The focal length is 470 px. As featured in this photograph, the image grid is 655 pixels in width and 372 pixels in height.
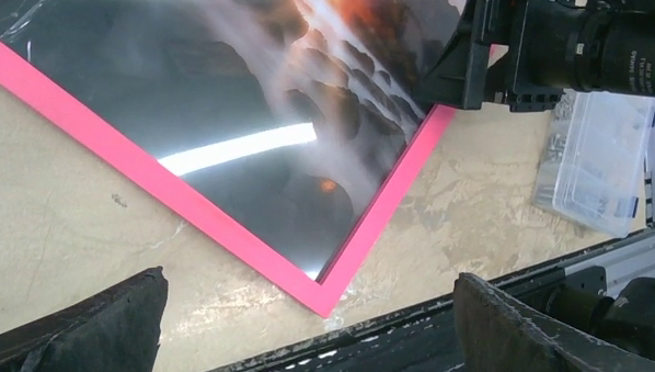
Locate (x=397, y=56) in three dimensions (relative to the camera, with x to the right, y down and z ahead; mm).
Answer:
(64, -119, 436)

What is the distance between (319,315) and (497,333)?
31.0 cm

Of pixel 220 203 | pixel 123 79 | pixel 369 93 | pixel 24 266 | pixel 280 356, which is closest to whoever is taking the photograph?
pixel 24 266

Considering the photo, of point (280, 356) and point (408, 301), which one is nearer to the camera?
point (280, 356)

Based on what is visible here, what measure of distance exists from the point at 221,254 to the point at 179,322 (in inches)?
2.32

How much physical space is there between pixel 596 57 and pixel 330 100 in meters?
0.20

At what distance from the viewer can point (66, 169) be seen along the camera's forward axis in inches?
12.38

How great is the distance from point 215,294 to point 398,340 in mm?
190

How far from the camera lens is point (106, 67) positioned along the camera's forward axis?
32.5cm

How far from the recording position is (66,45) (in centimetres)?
31.3

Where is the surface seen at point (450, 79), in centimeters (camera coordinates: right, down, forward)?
(10.6, -9.1, 40.5)

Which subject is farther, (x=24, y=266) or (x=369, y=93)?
(x=369, y=93)

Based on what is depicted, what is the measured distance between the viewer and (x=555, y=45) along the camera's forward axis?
1.114 ft

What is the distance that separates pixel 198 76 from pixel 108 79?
62 millimetres

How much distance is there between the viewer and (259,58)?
0.38 metres

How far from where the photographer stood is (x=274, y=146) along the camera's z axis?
15.11 inches

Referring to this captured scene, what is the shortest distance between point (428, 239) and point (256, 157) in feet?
0.63

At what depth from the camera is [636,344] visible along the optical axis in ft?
1.40

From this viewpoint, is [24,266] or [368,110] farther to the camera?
[368,110]

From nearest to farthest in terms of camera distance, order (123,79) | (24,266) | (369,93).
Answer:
1. (24,266)
2. (123,79)
3. (369,93)

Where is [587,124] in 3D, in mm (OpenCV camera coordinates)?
(291, -68, 520)

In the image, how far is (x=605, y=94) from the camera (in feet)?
1.73

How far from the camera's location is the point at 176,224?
349mm
